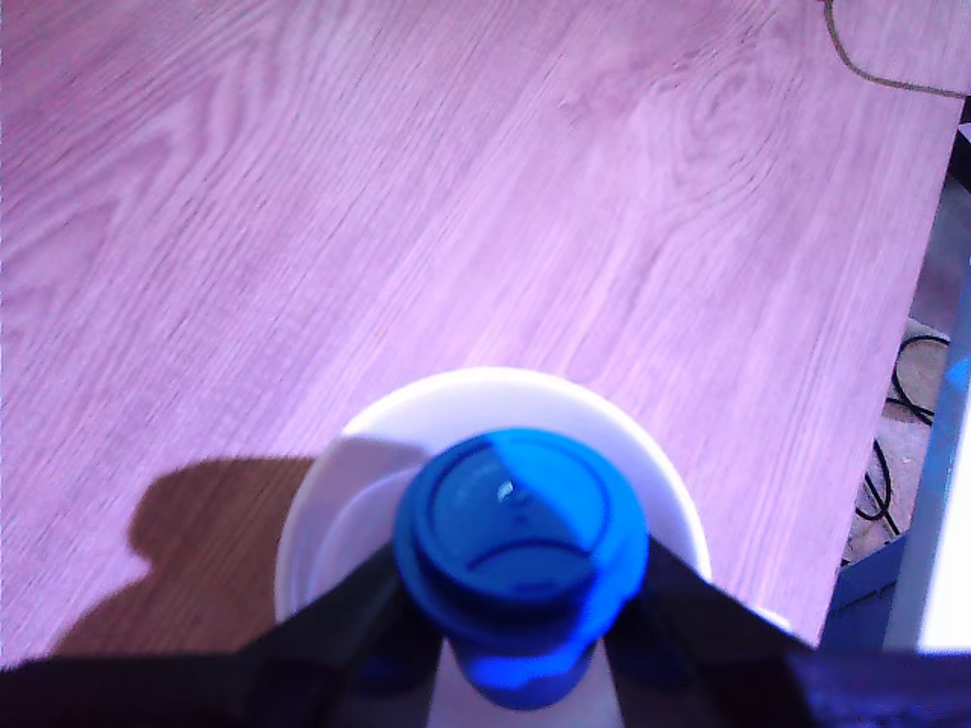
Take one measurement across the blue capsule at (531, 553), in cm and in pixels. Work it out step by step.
Actual size ~ 3.0 cm
Opposite edges: (435, 621), (630, 485)
Size in the image = sqrt((630 - 435)**2 + (621 - 485)**2) = 238 px
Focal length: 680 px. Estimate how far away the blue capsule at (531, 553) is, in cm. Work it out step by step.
Distance from the camera = focal length * actual size / size in the image = 680 * 3.0 / 238 = 8.6 cm
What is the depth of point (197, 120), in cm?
27.1
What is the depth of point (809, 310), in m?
0.255
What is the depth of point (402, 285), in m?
0.246
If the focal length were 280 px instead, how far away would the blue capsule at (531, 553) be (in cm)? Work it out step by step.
Distance from the camera = focal length * actual size / size in the image = 280 * 3.0 / 238 = 3.5 cm
